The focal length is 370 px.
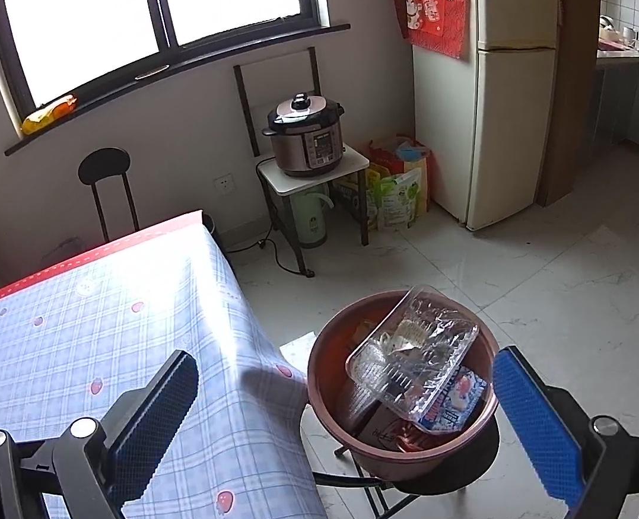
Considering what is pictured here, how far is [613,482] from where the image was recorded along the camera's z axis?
0.147 feet

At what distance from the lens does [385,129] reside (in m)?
1.80

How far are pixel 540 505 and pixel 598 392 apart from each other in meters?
0.46

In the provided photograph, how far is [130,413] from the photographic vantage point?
81 mm

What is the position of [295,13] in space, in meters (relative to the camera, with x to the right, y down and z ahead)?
(-0.130, -1.149, 1.438)

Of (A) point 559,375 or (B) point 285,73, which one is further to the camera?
(B) point 285,73

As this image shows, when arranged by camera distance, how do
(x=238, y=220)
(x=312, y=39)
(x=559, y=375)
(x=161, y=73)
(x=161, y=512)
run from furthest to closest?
(x=238, y=220), (x=312, y=39), (x=161, y=73), (x=559, y=375), (x=161, y=512)

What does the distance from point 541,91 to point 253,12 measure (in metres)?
1.34

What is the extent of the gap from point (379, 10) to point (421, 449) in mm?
1713

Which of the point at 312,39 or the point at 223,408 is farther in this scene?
the point at 312,39

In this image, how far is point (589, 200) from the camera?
1.69m

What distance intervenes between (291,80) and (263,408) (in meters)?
1.44

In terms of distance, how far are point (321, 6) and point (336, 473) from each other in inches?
71.98

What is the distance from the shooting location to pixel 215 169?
158.0 cm

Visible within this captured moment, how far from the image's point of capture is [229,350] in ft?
1.43

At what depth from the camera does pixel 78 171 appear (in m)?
1.16

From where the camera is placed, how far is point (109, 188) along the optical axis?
138.4 centimetres

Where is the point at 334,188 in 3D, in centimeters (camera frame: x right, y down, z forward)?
(7.2, -35.3, 179.5)

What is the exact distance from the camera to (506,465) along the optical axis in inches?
34.22

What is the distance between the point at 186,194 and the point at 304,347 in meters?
0.87

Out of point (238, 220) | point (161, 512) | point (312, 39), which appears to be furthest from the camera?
point (238, 220)

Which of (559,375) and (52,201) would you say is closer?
(559,375)

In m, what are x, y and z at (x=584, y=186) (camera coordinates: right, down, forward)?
(1.628, -0.440, 1.788)
